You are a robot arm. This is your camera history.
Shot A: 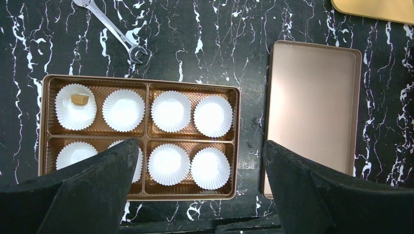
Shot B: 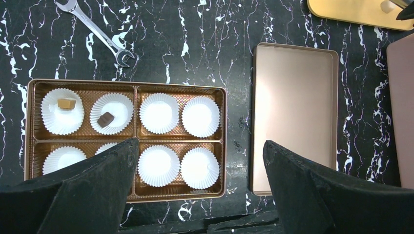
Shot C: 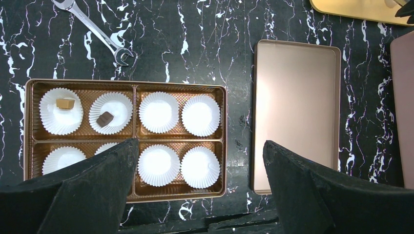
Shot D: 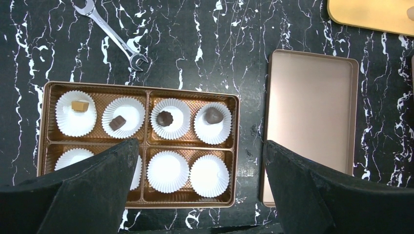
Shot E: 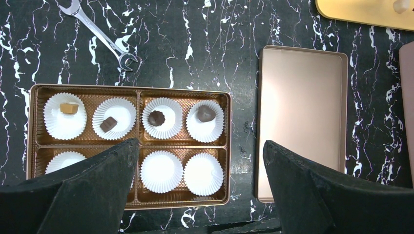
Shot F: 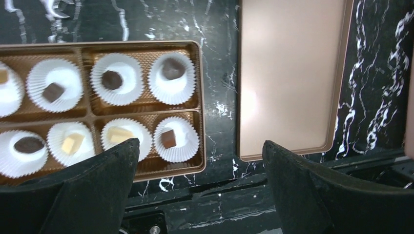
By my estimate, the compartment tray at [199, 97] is 316 mm from the camera.
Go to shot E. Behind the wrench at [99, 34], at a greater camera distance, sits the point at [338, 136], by 83 mm.
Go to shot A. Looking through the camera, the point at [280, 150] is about 119 mm away.
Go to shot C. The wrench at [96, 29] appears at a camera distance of 385 mm.
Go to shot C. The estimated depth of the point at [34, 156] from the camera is 332 mm.
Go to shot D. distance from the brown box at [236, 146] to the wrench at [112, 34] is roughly 309 mm
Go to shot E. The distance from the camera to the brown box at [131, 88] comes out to 347 mm.
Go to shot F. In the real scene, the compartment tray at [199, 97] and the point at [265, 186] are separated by 254 mm, point to point.
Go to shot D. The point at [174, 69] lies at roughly 412 mm from the camera.
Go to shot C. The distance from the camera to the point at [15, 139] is 364 mm.
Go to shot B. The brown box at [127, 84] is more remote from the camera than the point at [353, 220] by 294 mm.
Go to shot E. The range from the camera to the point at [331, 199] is 71 mm.
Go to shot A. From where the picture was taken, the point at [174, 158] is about 380 mm away.
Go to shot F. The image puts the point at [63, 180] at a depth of 75 mm.
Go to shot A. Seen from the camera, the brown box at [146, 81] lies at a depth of 350 mm.
